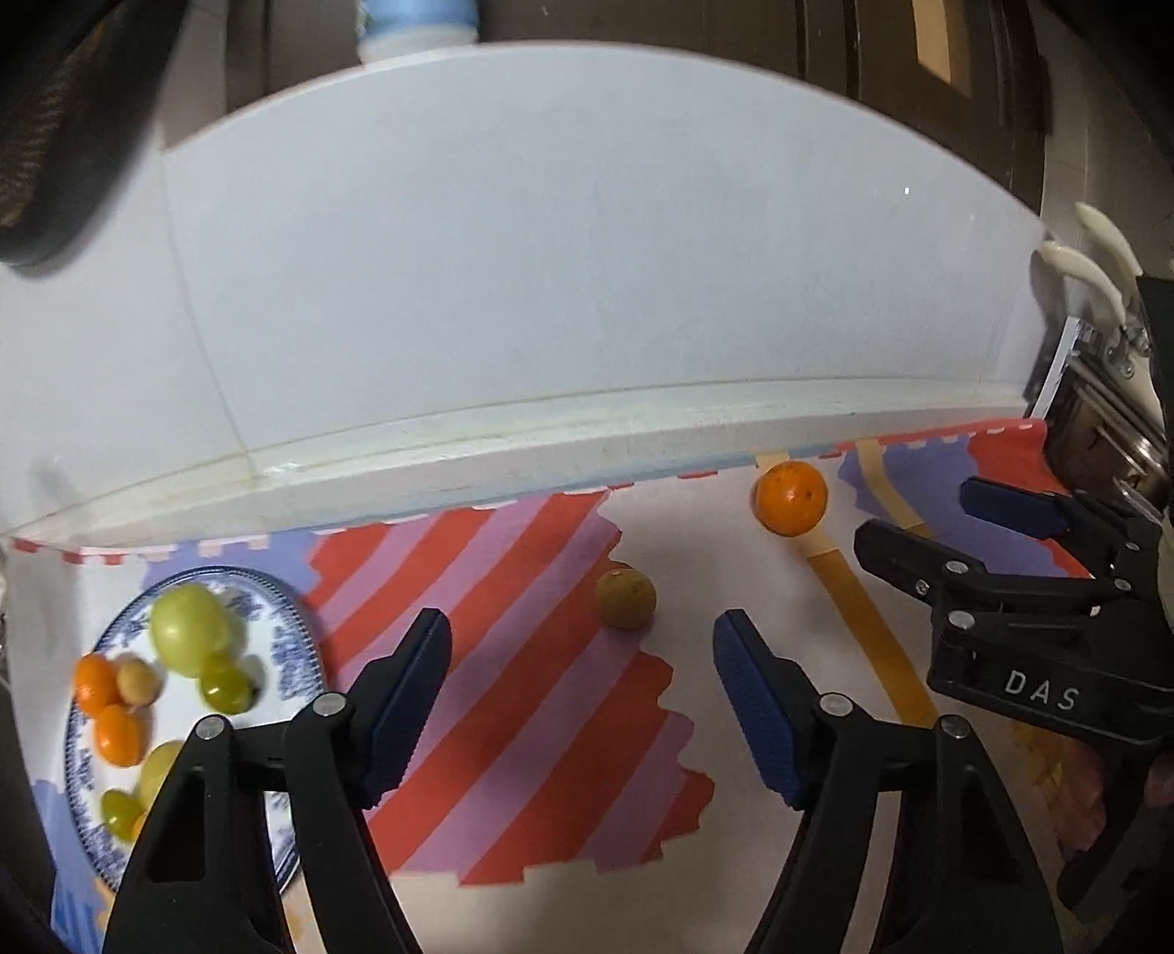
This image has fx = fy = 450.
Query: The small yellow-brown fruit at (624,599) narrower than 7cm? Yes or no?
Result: Yes
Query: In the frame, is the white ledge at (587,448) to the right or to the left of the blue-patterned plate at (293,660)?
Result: right
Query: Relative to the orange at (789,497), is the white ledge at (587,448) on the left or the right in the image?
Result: left
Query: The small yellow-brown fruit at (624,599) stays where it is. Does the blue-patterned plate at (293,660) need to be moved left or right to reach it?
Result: right
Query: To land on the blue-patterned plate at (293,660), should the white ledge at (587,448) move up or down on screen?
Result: down
